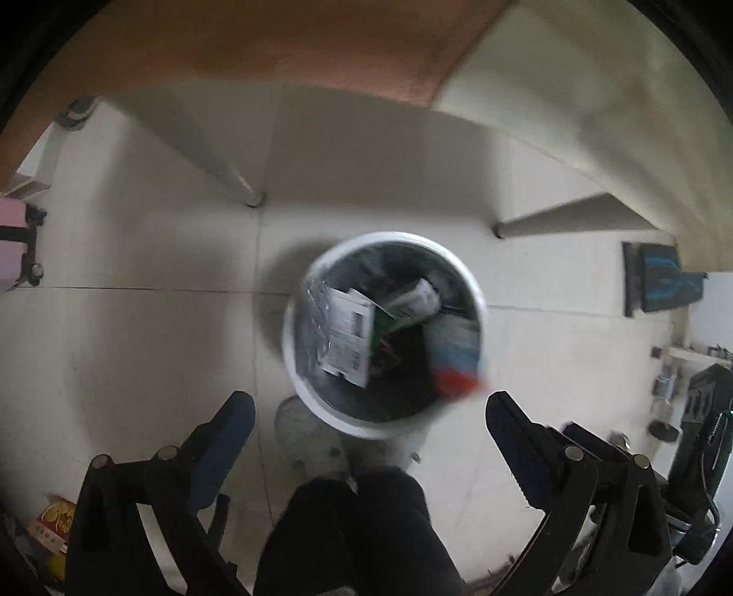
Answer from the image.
Input: What's the depth of the surface at (282, 300) in this frame?
Output: 21.6in, roughly.
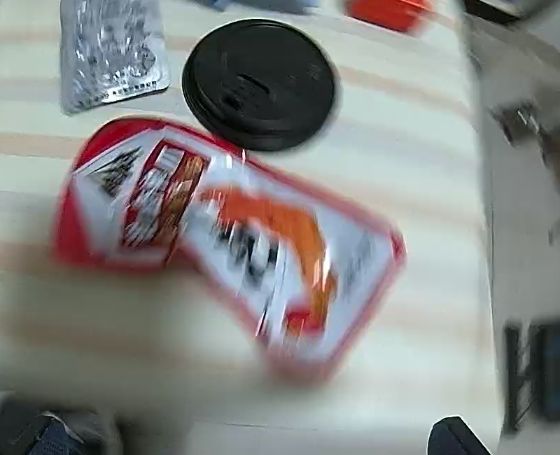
Input: What's the depth of the surface at (367, 68) in this frame?
Output: 10.6in, roughly.
